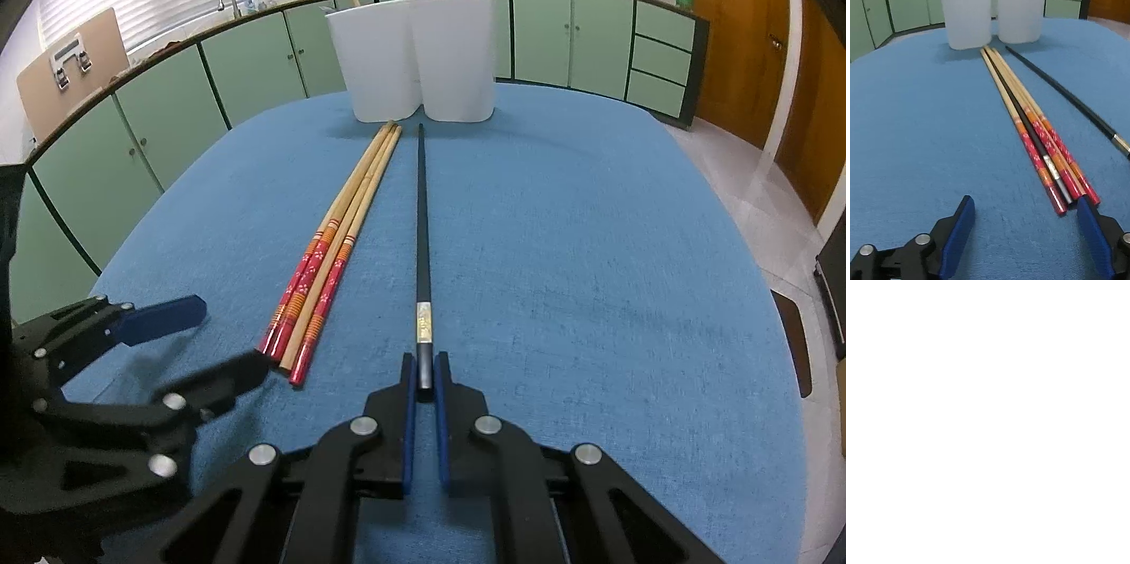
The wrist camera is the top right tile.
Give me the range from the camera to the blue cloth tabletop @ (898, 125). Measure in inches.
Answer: 7 inches
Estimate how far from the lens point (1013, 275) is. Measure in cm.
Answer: 10 centimetres
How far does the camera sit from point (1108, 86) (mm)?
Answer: 199 millimetres
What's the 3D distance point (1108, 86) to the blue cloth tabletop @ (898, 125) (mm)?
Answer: 225 millimetres
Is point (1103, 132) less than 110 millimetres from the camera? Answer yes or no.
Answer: no
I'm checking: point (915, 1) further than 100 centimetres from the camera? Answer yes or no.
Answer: yes
